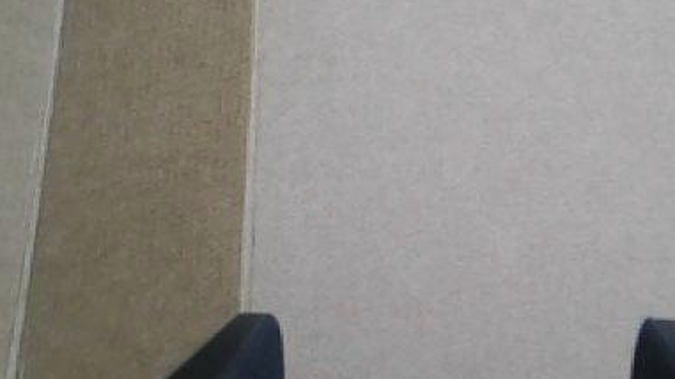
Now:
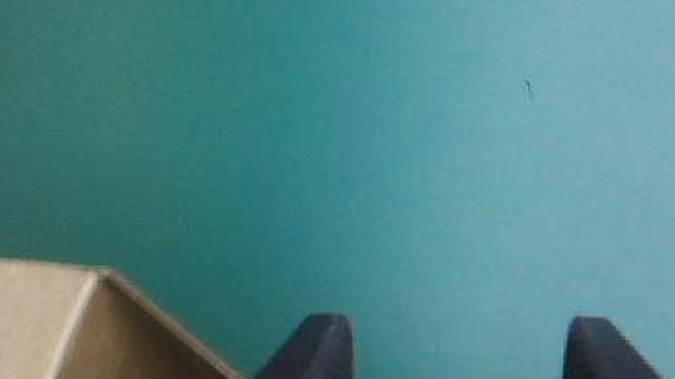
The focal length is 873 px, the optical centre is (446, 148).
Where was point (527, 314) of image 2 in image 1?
out of view
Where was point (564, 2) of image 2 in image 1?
out of view
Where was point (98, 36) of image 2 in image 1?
out of view
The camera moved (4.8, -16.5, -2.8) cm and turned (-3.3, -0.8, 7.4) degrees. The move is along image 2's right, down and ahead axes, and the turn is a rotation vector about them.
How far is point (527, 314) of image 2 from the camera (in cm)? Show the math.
Match in image 1: out of view, so can't triangulate
Estimated depth ≈ 37.0 cm
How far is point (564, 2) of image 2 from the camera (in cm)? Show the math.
Match in image 1: out of view, so can't triangulate
Estimated depth ≈ 41.6 cm
